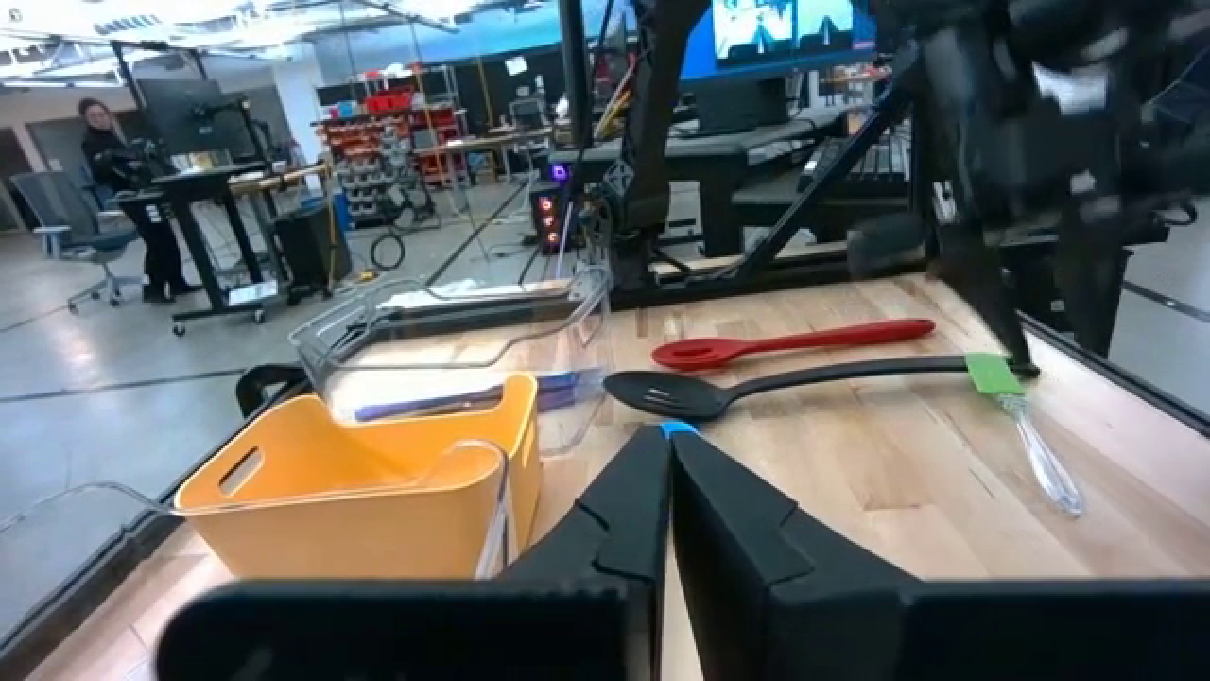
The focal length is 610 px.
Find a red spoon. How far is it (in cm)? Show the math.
Location: (704, 352)
Edges: (653, 358), (931, 332)
Apparent span = √((931 − 653)² + (358 − 332)²) = 279 px
True span ≈ 25.4 cm
Distance from the camera = focal length × true span / apparent span = 610 × 25.4 / 279 = 55.5 cm
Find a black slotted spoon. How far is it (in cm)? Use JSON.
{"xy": [674, 396], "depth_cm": 50.6}
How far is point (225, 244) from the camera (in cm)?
376.5
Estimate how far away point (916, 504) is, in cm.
36.6
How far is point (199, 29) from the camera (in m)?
3.85
